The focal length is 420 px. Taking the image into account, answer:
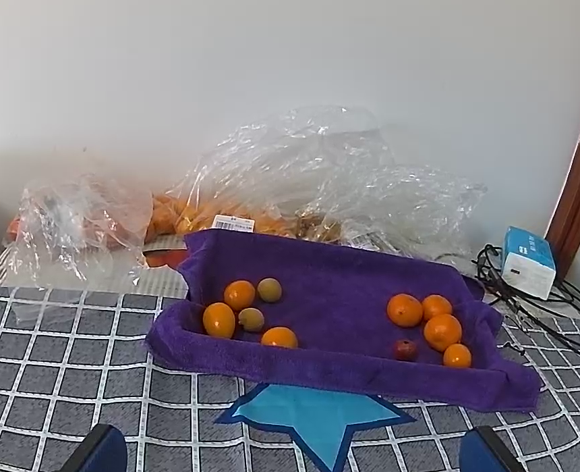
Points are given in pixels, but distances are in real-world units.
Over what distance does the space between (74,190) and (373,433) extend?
439 mm

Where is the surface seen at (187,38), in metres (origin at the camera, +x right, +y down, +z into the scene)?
(-0.142, -0.285, 0.532)

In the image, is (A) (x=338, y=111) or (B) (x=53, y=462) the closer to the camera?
(B) (x=53, y=462)

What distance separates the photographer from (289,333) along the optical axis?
14.71 inches

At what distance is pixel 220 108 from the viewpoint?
583mm

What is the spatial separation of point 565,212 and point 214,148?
2.156ft

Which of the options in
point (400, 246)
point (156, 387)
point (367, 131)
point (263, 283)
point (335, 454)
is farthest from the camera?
point (367, 131)

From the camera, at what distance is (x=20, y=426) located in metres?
0.26

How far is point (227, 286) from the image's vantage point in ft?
1.52

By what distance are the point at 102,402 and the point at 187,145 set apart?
404mm

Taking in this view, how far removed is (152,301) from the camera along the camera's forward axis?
0.42 meters

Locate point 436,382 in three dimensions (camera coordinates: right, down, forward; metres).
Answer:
(0.138, 0.133, 0.352)

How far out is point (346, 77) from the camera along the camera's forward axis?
0.58m

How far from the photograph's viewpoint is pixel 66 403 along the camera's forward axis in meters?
0.29

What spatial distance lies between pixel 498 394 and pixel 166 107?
1.843 ft

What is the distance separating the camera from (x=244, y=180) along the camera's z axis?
1.910 ft

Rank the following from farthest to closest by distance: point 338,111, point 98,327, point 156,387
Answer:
point 338,111 > point 98,327 > point 156,387

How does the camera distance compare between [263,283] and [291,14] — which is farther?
[291,14]

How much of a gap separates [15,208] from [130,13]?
1.207ft

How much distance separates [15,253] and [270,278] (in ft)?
0.97

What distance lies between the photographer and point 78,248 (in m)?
0.43

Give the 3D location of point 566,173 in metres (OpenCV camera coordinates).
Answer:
(0.540, -0.149, 0.684)
